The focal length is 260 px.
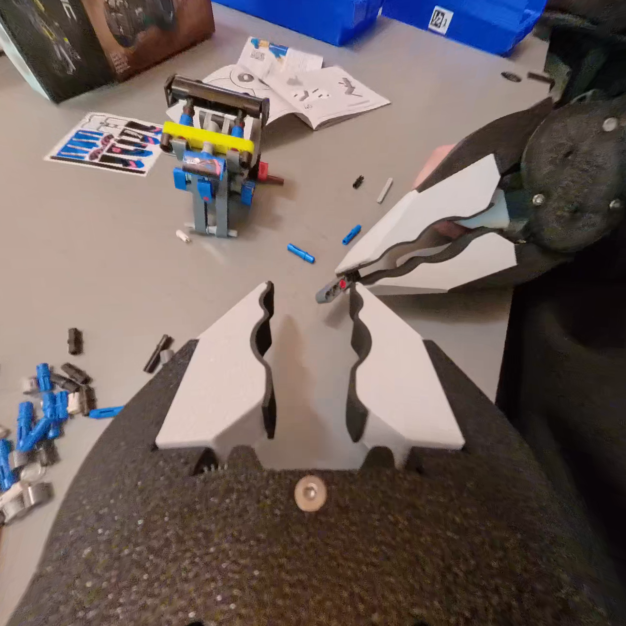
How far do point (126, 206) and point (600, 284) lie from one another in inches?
13.91

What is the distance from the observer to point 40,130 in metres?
0.24

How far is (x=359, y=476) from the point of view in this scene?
0.172ft

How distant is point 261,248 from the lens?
209 millimetres

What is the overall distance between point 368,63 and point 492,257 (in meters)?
0.42

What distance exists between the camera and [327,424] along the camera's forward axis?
154 millimetres

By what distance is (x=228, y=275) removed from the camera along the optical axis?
193 mm

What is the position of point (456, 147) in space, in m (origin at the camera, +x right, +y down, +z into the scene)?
(0.077, -0.088, 0.140)

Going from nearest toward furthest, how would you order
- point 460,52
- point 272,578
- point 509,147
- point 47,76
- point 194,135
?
point 272,578
point 509,147
point 194,135
point 47,76
point 460,52

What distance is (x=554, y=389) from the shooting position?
15.2cm

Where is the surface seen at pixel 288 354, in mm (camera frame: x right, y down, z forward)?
(-16, 27, 171)

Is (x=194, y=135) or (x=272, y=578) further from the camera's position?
(x=194, y=135)

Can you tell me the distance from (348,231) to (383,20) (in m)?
0.56

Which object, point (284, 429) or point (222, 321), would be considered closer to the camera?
point (222, 321)

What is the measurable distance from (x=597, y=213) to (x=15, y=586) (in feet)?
1.06

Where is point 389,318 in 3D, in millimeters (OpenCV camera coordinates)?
(31, 2, 106)

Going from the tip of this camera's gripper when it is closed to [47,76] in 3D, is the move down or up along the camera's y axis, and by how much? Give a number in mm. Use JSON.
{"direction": "up", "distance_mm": 203}

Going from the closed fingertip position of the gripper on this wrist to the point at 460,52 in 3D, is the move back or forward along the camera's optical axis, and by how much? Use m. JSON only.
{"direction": "forward", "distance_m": 0.312}

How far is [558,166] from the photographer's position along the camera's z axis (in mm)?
135

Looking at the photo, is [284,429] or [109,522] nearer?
[109,522]

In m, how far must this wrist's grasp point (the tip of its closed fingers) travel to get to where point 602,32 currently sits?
1.02

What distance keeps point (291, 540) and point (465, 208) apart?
16.4 cm

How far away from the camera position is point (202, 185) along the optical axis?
16.8cm

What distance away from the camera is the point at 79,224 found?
0.650ft

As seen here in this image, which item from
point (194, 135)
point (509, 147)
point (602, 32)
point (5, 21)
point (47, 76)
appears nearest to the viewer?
point (509, 147)

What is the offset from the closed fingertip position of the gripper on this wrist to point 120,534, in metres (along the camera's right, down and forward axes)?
(-0.034, 0.053, -0.107)

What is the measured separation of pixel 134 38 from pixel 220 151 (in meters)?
0.26
